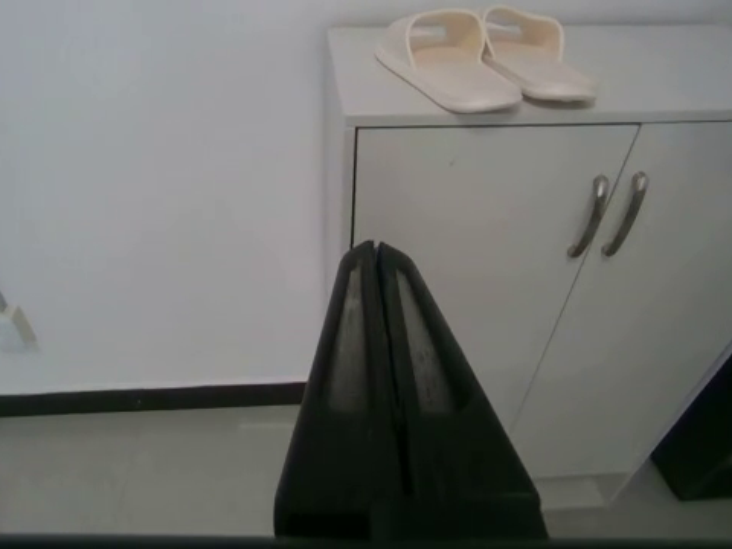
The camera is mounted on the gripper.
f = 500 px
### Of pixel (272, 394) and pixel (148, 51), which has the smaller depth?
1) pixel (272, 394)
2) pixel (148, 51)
2) pixel (148, 51)

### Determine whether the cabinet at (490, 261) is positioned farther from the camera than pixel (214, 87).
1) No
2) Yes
1) No

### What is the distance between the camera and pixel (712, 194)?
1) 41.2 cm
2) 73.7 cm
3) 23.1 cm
1) 41.2 cm

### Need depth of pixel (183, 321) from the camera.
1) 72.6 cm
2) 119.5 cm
1) 72.6 cm

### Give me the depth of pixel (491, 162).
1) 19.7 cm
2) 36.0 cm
2) 36.0 cm

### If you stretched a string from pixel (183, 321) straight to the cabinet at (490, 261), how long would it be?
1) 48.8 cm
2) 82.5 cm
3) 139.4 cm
1) 48.8 cm

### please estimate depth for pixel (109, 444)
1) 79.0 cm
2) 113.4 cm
1) 79.0 cm

